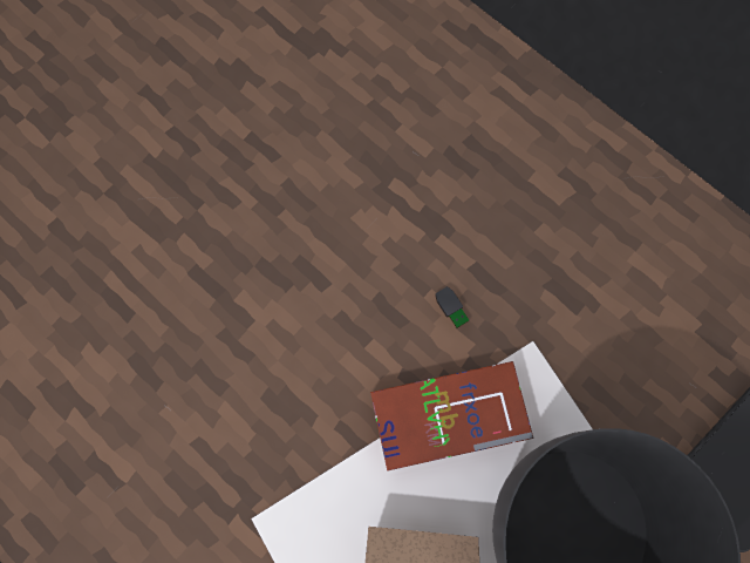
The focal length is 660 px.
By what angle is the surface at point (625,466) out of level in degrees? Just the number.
74
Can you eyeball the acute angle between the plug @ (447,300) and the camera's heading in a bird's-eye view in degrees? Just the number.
29
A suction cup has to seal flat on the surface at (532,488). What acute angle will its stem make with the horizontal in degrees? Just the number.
90
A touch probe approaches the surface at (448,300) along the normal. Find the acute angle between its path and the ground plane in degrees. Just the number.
89
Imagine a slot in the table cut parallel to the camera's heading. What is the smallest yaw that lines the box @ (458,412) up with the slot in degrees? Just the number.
80
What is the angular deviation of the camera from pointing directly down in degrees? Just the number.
14
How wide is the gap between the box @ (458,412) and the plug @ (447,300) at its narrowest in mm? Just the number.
37
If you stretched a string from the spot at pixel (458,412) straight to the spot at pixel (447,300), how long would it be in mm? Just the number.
92
